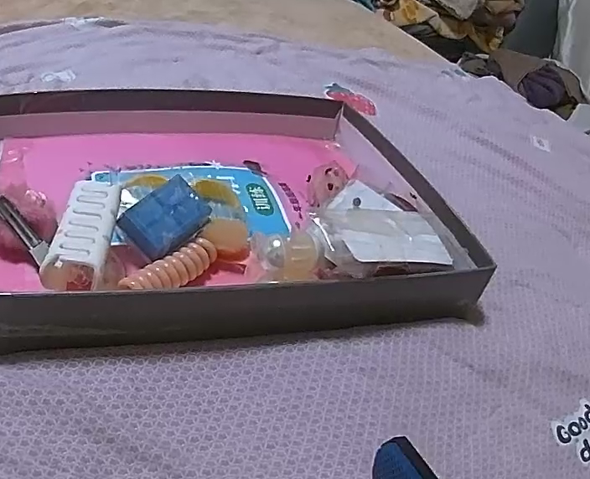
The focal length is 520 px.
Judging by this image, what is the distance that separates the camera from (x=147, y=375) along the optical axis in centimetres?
21.5

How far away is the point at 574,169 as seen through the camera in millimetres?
600

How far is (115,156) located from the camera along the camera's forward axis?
1.184ft

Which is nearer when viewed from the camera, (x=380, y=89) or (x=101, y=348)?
(x=101, y=348)

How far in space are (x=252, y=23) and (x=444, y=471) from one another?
77.5cm

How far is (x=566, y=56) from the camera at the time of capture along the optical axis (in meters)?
1.768

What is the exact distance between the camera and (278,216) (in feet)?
1.118

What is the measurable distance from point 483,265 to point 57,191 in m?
0.274

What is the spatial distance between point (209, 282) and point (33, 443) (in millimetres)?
130

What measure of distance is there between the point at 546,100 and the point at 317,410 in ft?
5.441

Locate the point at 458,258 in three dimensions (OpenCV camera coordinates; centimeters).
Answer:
(10.7, 1.0, 32.3)

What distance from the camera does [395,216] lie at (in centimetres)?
28.9

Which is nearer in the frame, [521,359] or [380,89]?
[521,359]

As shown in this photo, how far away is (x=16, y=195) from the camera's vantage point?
0.244 meters

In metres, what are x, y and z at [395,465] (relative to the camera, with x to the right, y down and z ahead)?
(0.024, 0.048, 0.104)

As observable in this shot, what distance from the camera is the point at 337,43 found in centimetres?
82.1

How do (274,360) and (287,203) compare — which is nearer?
(274,360)

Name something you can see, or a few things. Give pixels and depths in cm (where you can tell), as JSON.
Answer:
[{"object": "orange coiled hair tie", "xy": [172, 270]}, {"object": "blue box", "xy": [163, 215], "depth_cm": 26.3}, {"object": "shallow dark box", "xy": [212, 320], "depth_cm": 23.3}]
